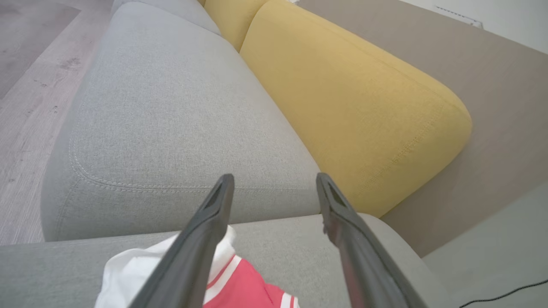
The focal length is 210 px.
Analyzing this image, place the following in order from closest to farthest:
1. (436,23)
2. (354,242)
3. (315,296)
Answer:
(354,242), (315,296), (436,23)

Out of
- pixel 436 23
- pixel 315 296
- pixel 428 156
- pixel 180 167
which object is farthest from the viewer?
pixel 436 23

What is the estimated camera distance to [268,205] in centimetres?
41.6

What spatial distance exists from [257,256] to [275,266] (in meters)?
0.026

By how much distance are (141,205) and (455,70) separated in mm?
927

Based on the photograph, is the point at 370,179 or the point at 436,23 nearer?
the point at 370,179

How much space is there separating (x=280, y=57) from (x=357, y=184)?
0.592 meters

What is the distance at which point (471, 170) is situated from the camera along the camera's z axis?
22.86 inches

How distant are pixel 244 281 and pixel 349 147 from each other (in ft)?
1.511

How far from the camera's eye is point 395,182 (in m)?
0.553

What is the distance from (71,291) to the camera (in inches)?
5.96

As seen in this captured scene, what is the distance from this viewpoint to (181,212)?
1.049ft

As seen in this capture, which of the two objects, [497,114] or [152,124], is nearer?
[152,124]

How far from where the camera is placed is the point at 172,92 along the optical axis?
44.1 centimetres

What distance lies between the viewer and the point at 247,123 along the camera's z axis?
0.507 meters

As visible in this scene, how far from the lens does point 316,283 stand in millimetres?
271

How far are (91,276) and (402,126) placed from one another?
596mm

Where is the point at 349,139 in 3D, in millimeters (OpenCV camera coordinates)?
(206, -65, 573)

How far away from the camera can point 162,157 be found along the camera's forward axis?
32.8cm

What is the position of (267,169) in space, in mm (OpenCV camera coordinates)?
(-13, 12, 435)

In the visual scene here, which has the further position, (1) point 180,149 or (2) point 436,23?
(2) point 436,23

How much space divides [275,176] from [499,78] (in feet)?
2.321

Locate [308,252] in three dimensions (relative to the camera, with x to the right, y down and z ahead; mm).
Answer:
(50, 131, 308)
